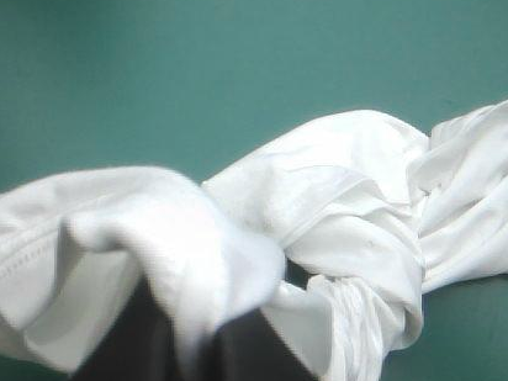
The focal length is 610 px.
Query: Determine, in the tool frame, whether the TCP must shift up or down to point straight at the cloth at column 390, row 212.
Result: down
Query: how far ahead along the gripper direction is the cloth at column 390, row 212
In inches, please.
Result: 10.8
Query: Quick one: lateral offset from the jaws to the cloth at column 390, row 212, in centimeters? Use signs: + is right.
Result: +13.8
